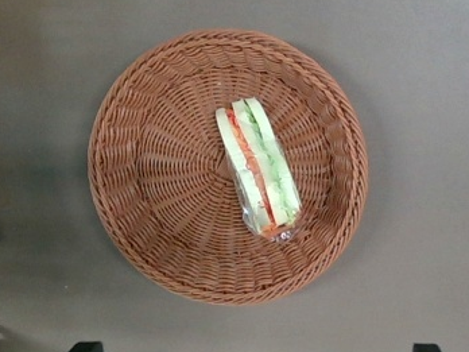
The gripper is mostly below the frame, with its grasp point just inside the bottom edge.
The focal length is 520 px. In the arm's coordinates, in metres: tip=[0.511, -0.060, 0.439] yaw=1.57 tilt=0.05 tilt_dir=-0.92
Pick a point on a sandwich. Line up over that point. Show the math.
Sandwich: pixel (258, 169)
Spot straight below the gripper: (304, 155)
Gap right in the image ≈ -0.042 m
Gap up in the image ≈ -0.001 m
Image right, in the arm's axes = (cos(yaw), sin(yaw)) = (cos(1.57), sin(1.57)) = (0.001, 1.000)
Image up, in the arm's axes = (-sin(yaw), cos(yaw)) = (-1.000, 0.001)
Move = gap right × image right + gap up × image up = -0.042 × (0.001, 1.000) + (-0.001) × (-1.000, 0.001) = (0.001, -0.042) m
Target = tip + move = (0.511, -0.060) + (0.001, -0.042) = (0.512, -0.102) m
Length of the move = √(0.001² + (-0.042)²) = 0.042 m
Lined up before the move (within 0.02 m)? 0.042 ≥ 0.02, so no
